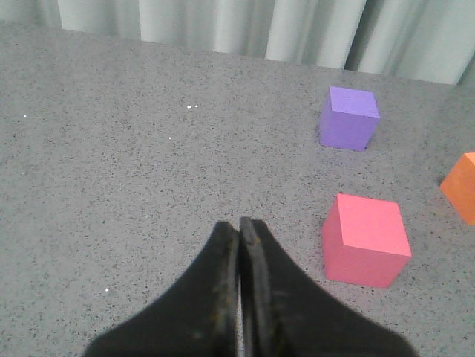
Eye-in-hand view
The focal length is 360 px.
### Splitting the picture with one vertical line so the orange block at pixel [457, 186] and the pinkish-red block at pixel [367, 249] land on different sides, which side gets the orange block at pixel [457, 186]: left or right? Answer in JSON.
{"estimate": "right"}

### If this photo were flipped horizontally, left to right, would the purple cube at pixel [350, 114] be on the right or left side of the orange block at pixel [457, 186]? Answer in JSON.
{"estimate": "right"}

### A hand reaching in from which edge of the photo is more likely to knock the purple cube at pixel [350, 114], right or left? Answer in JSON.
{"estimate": "right"}

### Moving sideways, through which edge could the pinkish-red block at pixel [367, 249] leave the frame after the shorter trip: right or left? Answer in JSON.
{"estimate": "right"}

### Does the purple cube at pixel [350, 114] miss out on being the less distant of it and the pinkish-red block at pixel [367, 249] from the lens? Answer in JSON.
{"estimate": "yes"}

